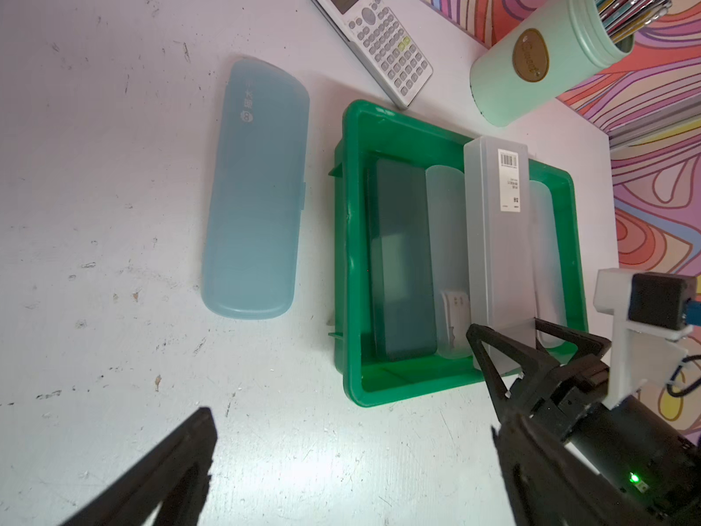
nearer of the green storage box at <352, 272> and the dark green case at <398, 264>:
The green storage box.
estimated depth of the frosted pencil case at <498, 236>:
0.290 m.
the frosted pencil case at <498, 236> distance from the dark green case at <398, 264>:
0.102 m.
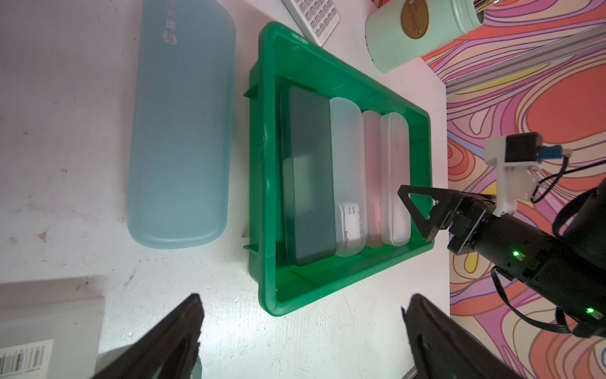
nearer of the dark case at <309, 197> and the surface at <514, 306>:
The dark case at <309, 197>.
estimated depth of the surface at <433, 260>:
0.564 m.
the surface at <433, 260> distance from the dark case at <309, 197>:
0.489 m.
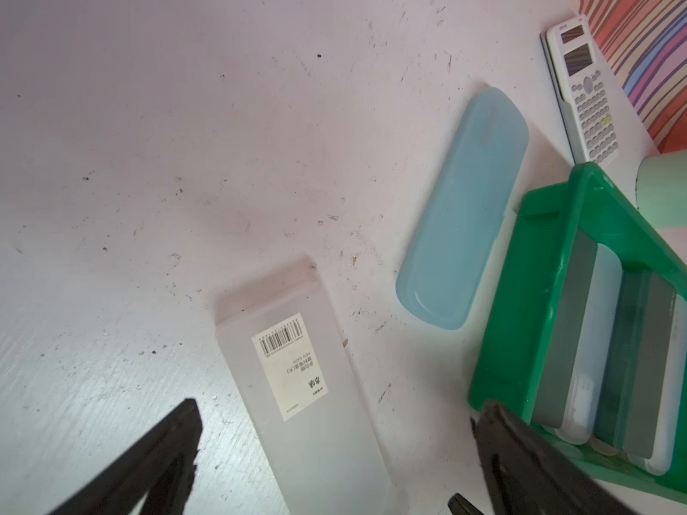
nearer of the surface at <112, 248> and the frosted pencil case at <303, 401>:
The surface at <112, 248>.
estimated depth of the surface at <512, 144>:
0.284 m.
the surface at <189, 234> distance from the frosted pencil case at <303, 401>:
0.135 m.
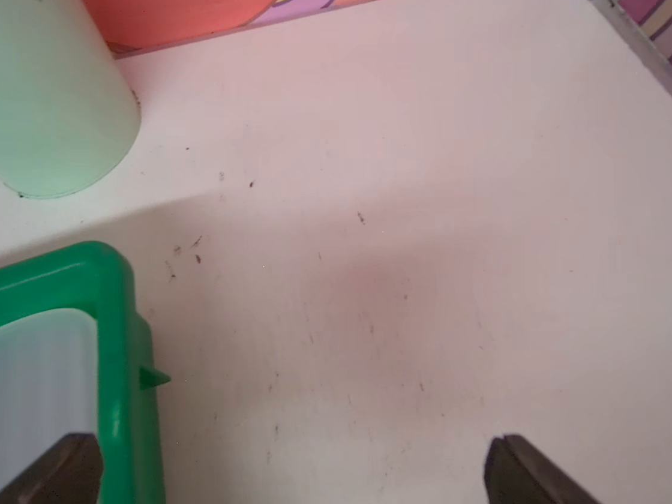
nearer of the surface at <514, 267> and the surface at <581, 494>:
The surface at <581, 494>.
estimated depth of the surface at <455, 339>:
0.212 m.
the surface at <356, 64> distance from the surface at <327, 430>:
0.241 m.
